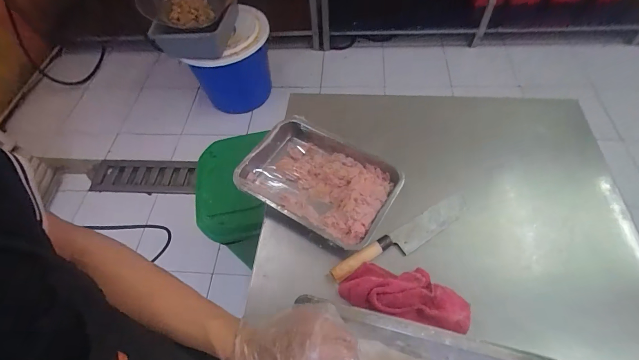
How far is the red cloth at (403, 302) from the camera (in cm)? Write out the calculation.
Edges: (338, 284), (470, 318)
Real span: about 22.8 cm
Span in pixels = sqrt((470 - 338)^2 + (318 - 284)^2) = 136 px
Focal length: about 320 px
Distance from the camera = focal length * real span / span in pixels = 320 * 22.8 / 136 = 53.6 cm
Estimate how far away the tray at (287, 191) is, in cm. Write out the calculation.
Edges: (257, 144), (384, 216)
Real span: about 30.2 cm
Span in pixels = sqrt((384 - 257)^2 + (216 - 144)^2) = 146 px
Distance from the camera = focal length * real span / span in pixels = 320 * 30.2 / 146 = 66.2 cm
